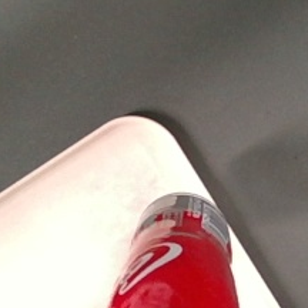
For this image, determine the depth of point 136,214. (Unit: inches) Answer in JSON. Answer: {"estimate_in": 15.2}
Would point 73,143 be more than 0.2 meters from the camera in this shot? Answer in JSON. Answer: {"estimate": true}
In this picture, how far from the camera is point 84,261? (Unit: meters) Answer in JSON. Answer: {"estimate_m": 0.398}
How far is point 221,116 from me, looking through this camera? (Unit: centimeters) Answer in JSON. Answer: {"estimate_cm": 36.8}
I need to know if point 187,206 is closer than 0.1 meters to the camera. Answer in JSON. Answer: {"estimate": false}
